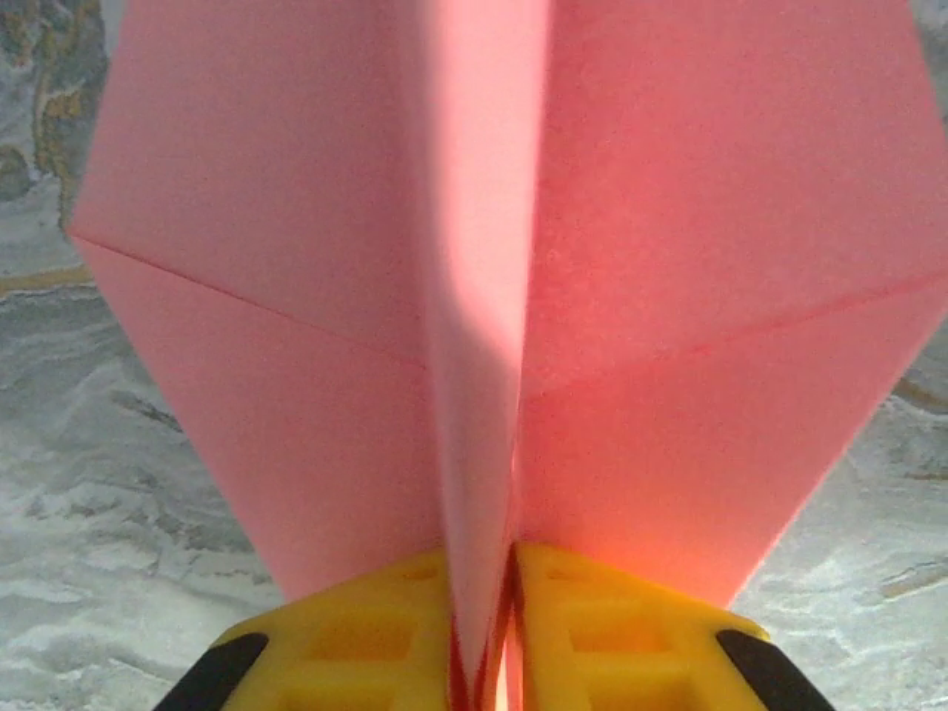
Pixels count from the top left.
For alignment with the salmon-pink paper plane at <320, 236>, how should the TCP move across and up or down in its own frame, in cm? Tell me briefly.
Go 2.3 centimeters left and 5.2 centimeters up.
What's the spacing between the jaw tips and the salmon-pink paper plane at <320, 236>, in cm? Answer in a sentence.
From the end effector fingertips to the salmon-pink paper plane at <320, 236> it is 5.8 centimeters.
